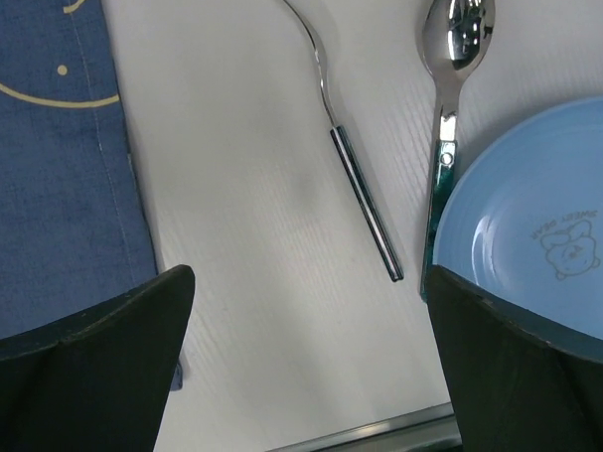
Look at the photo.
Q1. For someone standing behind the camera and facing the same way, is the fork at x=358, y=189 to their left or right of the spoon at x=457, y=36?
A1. Left.

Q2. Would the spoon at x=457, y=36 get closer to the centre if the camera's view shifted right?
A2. Yes.

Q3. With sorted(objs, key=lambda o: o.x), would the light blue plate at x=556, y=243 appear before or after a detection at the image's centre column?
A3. After.

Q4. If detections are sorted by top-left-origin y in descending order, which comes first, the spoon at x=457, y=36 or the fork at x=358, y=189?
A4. The fork.

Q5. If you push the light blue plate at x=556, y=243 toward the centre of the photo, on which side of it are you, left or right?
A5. Right.

